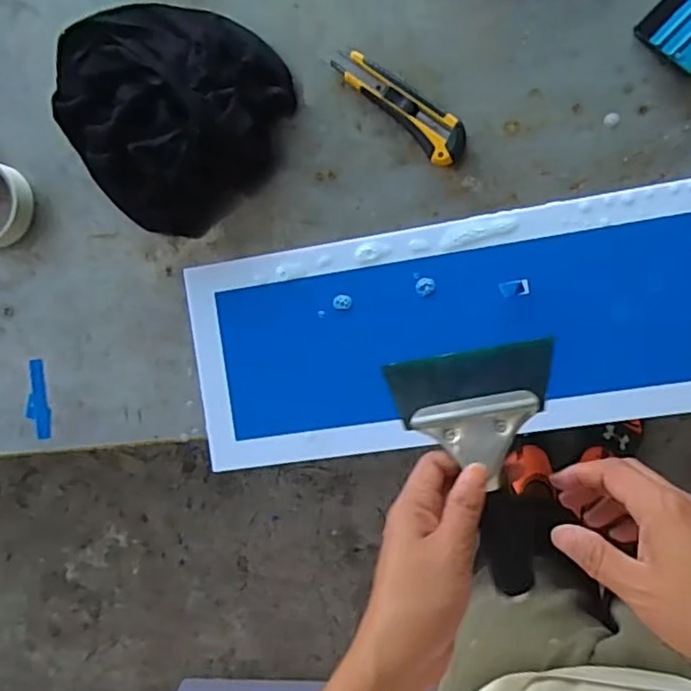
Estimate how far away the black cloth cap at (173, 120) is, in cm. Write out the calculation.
Edges: (51, 109), (297, 109)
Physical span across the view: about 23.5 cm
Apparent span = 297 - 51 = 246 px
Focal length: about 640 px
Depth = focal length * physical span / apparent span = 640 * 23.5 / 246 = 61.1 cm
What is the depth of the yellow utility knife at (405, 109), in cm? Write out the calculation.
Edges: (346, 53), (463, 158)
Physical span across the view: about 14.4 cm
Apparent span = sqrt((463 - 346)^2 + (158 - 53)^2) = 157 px
Depth = focal length * physical span / apparent span = 640 * 14.4 / 157 = 58.7 cm
